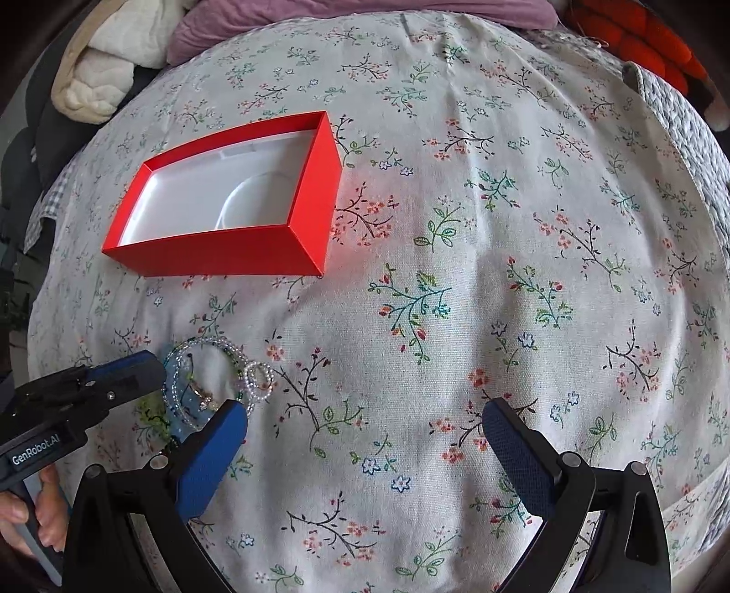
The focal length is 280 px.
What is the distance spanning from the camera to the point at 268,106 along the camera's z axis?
0.215 metres

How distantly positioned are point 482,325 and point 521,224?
7.7 cm

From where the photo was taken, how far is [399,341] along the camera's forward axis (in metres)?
0.150

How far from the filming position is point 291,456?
139 millimetres

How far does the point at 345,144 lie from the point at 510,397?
21.5 cm

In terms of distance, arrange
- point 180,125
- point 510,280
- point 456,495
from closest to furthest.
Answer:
1. point 456,495
2. point 510,280
3. point 180,125

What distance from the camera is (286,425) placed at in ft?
0.479

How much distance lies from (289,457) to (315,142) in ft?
0.573

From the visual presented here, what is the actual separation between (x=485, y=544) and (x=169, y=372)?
230mm

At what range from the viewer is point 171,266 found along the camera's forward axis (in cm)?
16.7

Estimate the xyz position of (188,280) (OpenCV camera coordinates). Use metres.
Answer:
(-0.136, -0.031, 0.183)

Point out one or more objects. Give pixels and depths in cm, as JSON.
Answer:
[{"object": "bed", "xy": [456, 273], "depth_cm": 15.6}]

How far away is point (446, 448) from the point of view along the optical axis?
13.3cm

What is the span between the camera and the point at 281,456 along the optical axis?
0.459ft

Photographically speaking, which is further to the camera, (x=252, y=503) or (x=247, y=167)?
(x=247, y=167)

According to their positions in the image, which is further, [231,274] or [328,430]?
[231,274]

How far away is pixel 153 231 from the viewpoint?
0.528ft

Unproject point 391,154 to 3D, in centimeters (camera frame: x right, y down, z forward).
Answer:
(1.9, -12.5, 18.5)
